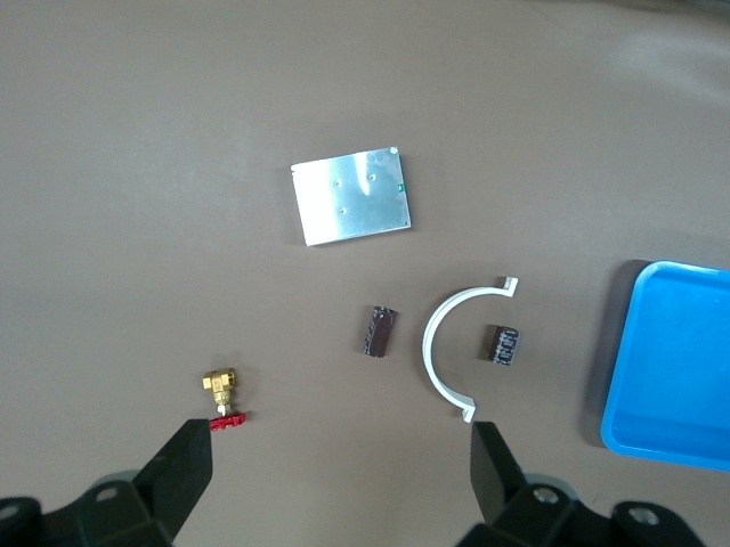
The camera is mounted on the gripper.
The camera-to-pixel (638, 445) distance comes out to 59 centimeters.
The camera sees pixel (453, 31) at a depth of 56 centimeters.
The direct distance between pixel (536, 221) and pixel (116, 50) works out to 58 centimeters.
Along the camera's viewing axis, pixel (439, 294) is 59 centimeters out.
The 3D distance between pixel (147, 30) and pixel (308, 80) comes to 21 centimeters.
